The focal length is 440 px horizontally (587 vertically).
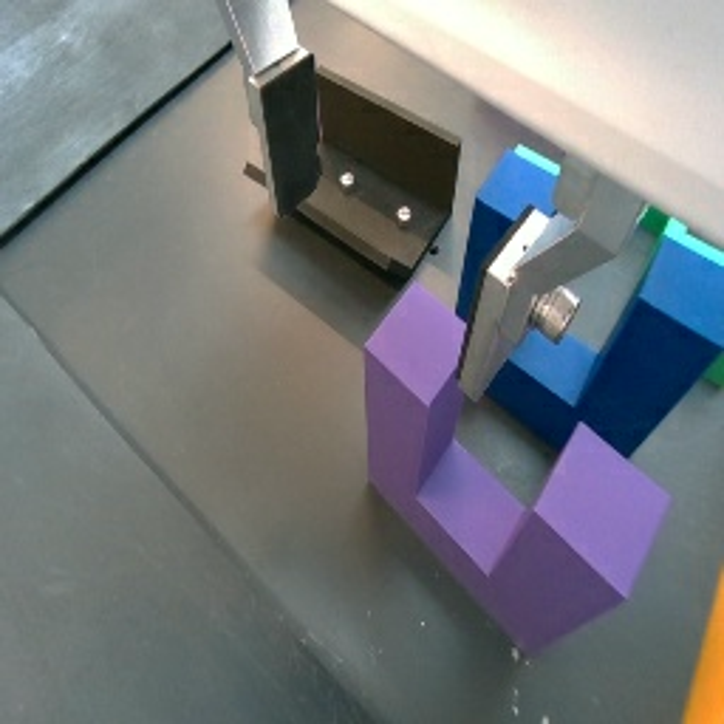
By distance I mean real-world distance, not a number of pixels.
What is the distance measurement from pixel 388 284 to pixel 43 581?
220 mm

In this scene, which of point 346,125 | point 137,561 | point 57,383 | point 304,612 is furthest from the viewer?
point 346,125

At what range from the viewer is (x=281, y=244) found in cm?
32.0

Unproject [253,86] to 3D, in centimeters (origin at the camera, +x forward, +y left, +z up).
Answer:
(12.1, 2.8, 5.7)

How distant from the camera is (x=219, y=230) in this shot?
1.080ft

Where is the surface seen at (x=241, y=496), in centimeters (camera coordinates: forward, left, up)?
(24.4, 6.2, -5.6)

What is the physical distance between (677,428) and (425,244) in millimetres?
170

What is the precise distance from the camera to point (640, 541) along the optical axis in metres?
0.127

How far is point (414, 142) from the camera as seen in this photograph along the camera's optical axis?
30.1 cm

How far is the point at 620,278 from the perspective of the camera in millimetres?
292

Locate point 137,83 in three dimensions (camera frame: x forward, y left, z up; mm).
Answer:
(384, 190, 183)

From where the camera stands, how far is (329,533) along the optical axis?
0.233 metres

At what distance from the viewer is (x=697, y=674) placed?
19.8cm

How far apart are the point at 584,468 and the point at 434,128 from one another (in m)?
0.209

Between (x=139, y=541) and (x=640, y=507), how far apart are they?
0.202 m

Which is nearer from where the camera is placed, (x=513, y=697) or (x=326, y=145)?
(x=513, y=697)

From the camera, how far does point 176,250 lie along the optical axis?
0.323m

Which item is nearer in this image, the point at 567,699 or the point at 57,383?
the point at 567,699

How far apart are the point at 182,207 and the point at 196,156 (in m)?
0.046

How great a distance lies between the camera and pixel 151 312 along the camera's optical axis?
30.0 cm

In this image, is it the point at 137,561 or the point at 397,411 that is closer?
the point at 397,411

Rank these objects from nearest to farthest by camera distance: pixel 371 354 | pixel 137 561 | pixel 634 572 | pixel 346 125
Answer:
pixel 634 572 < pixel 371 354 < pixel 137 561 < pixel 346 125

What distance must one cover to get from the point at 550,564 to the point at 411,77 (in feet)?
1.153
